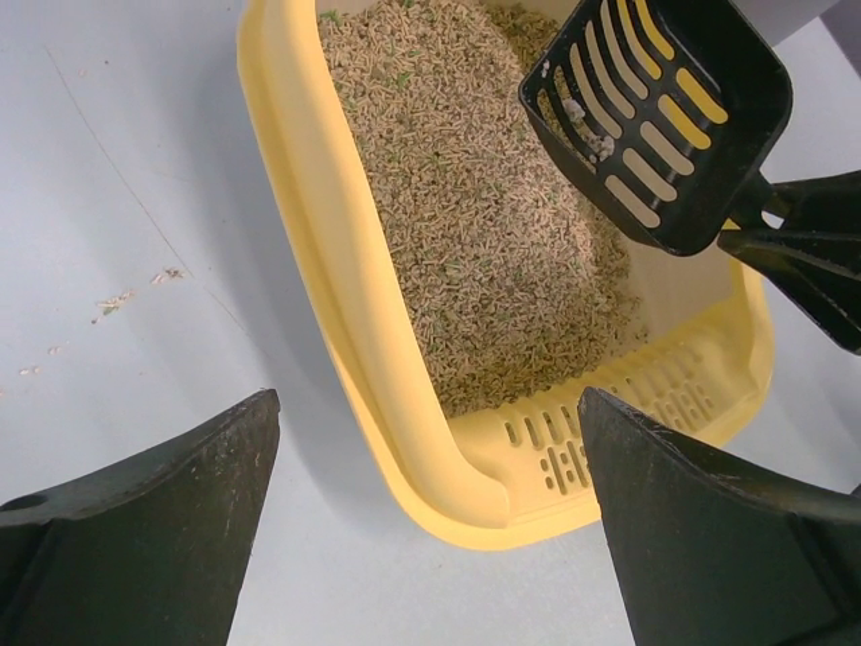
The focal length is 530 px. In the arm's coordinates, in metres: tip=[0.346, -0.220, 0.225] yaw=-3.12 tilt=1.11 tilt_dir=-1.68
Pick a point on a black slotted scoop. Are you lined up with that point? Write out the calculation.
Black slotted scoop: pixel (655, 101)
Spot straight below the gripper: (366, 415)
Offset right in the image ≈ 0.121 m
Offset up in the image ≈ 0.140 m
Image right, in the arm's axes = (cos(yaw), sin(yaw)) = (cos(-3.12), sin(-3.12)) = (-1.000, -0.022)
Image up, in the arm's axes = (-sin(yaw), cos(yaw)) = (0.022, -1.000)
Move = offset right * image right + offset up * image up = 0.121 * (-1.000, -0.022) + 0.140 * (0.022, -1.000) = (-0.118, -0.143) m
New position = tip + move = (0.346, -0.220) + (-0.118, -0.143) = (0.228, -0.363) m
Distance to move = sqrt((-0.118)^2 + (-0.143)^2) = 0.185 m
Lined up (within 0.02 m)? 0.185 >= 0.02, so no
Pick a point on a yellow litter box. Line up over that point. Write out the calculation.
Yellow litter box: pixel (486, 478)
Spot straight below the gripper: (366, 415)
Offset right in the image ≈ 0.057 m
Offset up in the image ≈ -0.031 m
Image right, in the arm's axes = (cos(yaw), sin(yaw)) = (cos(-3.12), sin(-3.12)) = (-1.000, -0.022)
Image up, in the arm's axes = (-sin(yaw), cos(yaw)) = (0.022, -1.000)
Move = offset right * image right + offset up * image up = 0.057 * (-1.000, -0.022) + (-0.031) * (0.022, -1.000) = (-0.058, 0.030) m
New position = tip + move = (0.346, -0.220) + (-0.058, 0.030) = (0.288, -0.190) m
Distance to move = sqrt((-0.058)^2 + 0.030^2) = 0.065 m
Lined up before the move (within 0.02 m)? 0.065 >= 0.02, so no
